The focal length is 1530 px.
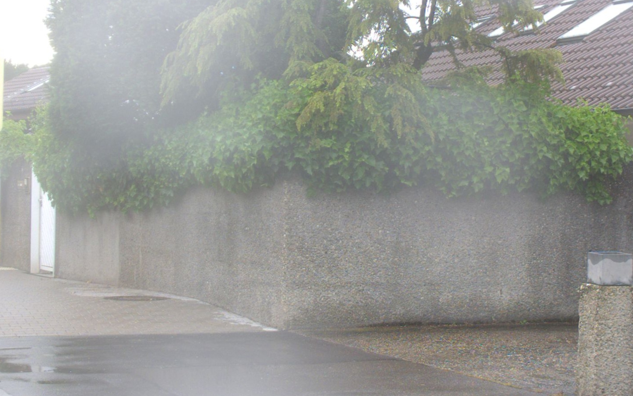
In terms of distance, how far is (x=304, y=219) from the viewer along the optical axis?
49.9 feet

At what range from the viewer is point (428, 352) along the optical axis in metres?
13.7

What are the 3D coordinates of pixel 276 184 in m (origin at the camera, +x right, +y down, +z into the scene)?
(-0.41, -0.13, 15.46)

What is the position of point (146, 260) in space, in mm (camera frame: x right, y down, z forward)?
(-2139, 780, 19176)

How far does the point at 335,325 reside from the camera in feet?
50.3

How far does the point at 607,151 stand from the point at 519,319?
1949 millimetres

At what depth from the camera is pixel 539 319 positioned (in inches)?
630

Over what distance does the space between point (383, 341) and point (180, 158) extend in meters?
3.80

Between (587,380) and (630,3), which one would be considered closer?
(587,380)

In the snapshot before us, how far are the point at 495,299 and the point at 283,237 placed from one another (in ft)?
7.58

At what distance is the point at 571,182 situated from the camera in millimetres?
15836

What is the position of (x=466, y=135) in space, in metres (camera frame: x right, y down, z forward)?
(1.50, -0.62, 15.29)

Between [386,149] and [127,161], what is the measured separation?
210 inches

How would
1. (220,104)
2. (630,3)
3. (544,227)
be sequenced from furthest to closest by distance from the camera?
(630,3)
(220,104)
(544,227)

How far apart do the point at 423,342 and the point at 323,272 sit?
134cm

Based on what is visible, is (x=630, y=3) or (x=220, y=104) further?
(x=630, y=3)

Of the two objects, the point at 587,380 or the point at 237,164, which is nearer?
the point at 587,380

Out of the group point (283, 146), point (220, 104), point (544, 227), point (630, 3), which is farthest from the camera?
point (630, 3)

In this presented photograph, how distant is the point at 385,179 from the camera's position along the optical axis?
15.1 m

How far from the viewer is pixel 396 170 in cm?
1515

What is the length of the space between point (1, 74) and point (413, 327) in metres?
11.4

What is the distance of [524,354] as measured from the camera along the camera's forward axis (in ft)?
44.6

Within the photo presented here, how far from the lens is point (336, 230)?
50.1 feet
